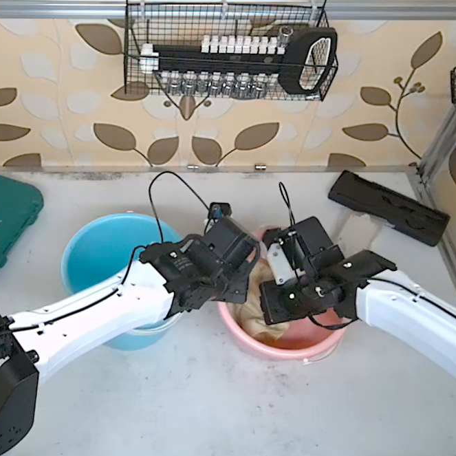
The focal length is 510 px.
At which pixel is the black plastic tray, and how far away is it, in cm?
(426, 224), 109.3 cm
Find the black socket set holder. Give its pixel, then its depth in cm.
(298, 61), 84.6 cm
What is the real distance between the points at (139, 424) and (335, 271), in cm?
44.2
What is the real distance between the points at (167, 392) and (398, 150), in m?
0.812
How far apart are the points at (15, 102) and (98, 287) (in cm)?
70.4
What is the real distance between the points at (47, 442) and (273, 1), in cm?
86.5
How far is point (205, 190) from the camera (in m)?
0.727
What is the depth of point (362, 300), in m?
0.596
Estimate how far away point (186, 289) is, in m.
0.582
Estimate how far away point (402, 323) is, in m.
0.558
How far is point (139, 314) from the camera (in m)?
0.543
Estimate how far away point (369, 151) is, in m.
1.225
